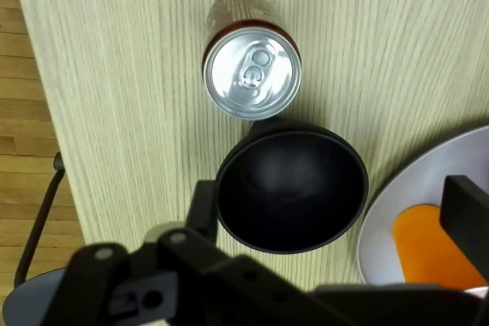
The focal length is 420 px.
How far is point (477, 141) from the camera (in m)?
0.38
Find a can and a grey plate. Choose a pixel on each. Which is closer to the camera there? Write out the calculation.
Can: at (250, 65), depth ≈ 22.7 cm
Grey plate: at (472, 154), depth ≈ 38.9 cm
Depths: 22.7 < 38.9
Closer: can
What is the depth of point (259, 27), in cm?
21.9
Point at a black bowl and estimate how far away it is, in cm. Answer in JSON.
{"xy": [291, 177], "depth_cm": 37.5}
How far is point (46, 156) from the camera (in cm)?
119.9
